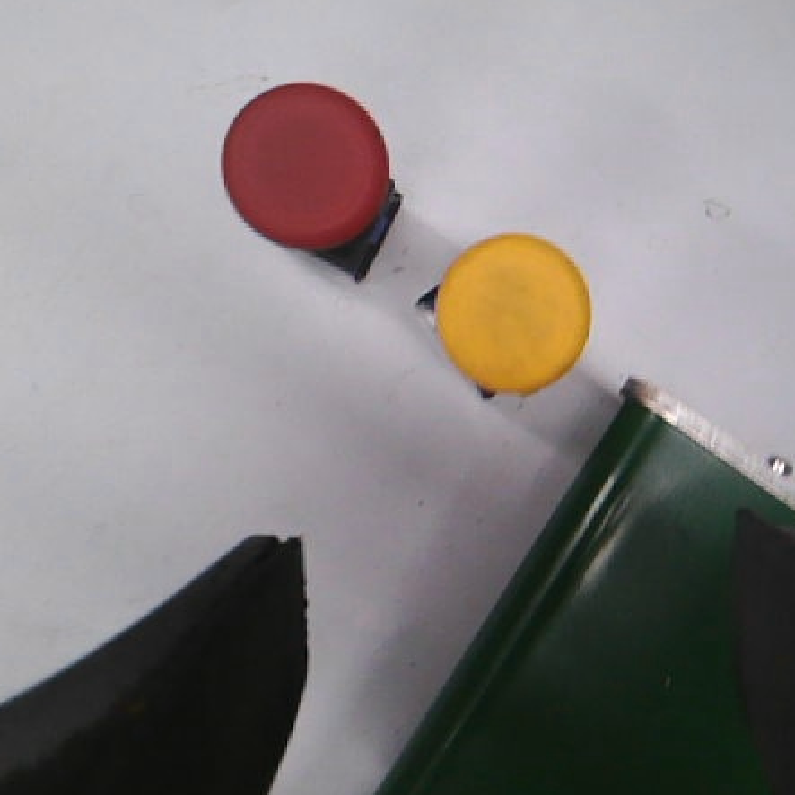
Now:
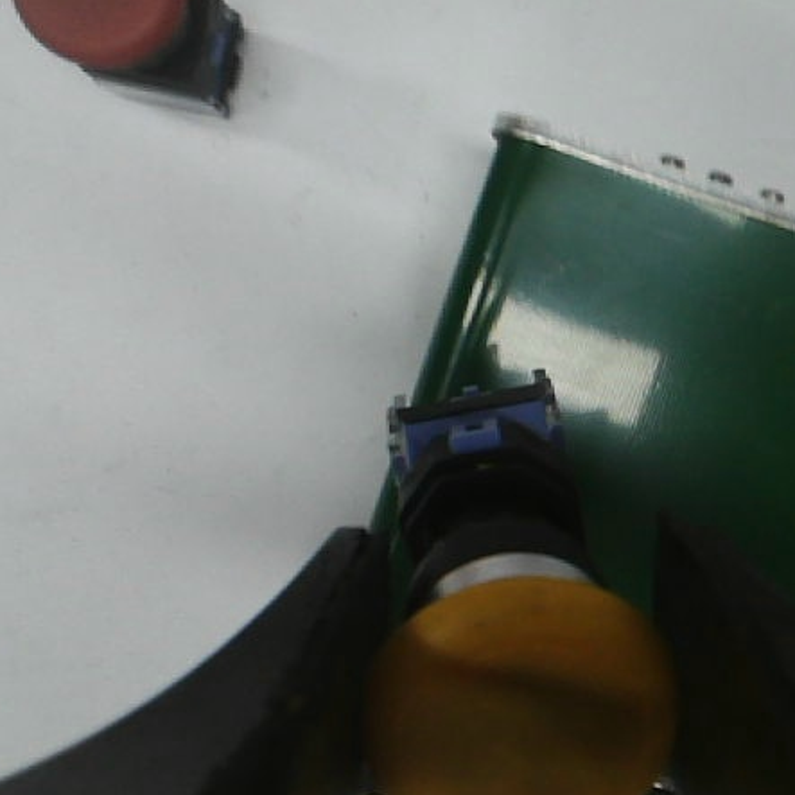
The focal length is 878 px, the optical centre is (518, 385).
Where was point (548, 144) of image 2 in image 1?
[672, 422]
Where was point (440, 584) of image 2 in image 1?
out of view
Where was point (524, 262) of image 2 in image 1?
[623, 529]
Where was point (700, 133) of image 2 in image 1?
[789, 415]
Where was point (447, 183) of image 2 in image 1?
[543, 397]
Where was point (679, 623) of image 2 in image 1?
on the gripper
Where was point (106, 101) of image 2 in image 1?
[249, 236]
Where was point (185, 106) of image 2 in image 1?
[324, 264]
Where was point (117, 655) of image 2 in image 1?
hidden
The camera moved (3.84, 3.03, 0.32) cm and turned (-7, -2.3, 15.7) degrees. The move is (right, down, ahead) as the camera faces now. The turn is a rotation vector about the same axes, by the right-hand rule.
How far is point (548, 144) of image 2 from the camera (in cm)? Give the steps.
In image 1: (672, 422)
Lens distortion: small
Corrected for the turn = (672, 422) rotated by (7, 2.3, -15.7) degrees = (699, 267)
Parallax in x = 699 - 548 = 151 px
Pixels from centre = 699 - 518 = 181 px
Depth = (focal length * move right - pixels from centre * move ahead) / parallax = (878 * 3.84 - 181 * 0.32) / 151 = (3371.52 - 57.92) / 151 = 3313.6 / 151 = 21.9 cm
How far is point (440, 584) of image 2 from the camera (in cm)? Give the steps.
In image 1: out of view, so can't triangulate
Depth by eye ~ 10.9 cm
